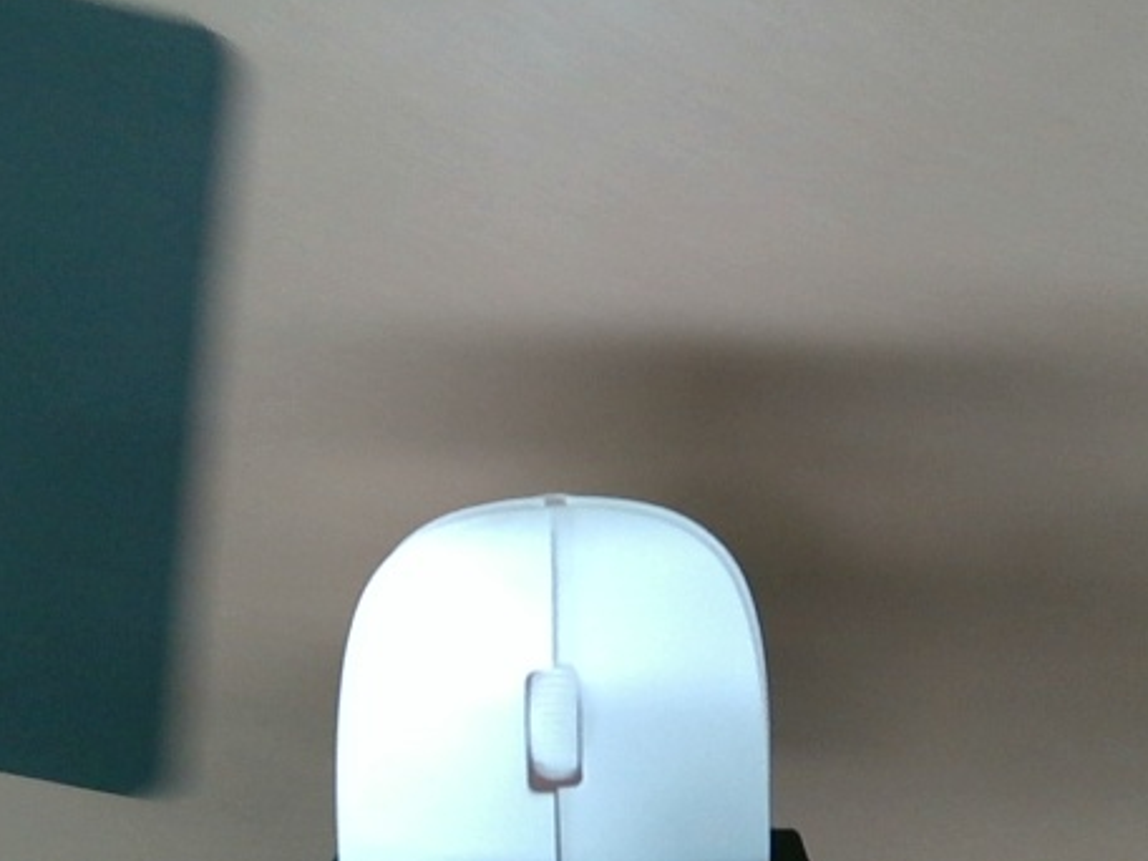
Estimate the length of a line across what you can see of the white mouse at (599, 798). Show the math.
Physical size ≈ 5.7 cm
Edge pixels: (338, 798), (766, 798)
Size in pixels = 766 − 338 = 428 px
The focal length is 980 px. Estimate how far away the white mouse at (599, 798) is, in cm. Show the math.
Distance from the camera = focal length × physical size / size in pixels = 980 × 5.7 / 428 = 13.1 cm
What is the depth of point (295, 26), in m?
0.215
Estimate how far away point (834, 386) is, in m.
0.241
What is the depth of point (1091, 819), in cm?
28.1
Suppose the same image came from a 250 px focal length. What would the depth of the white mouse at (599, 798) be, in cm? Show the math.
Distance from the camera = focal length × physical size / size in pixels = 250 × 5.7 / 428 = 3.3 cm
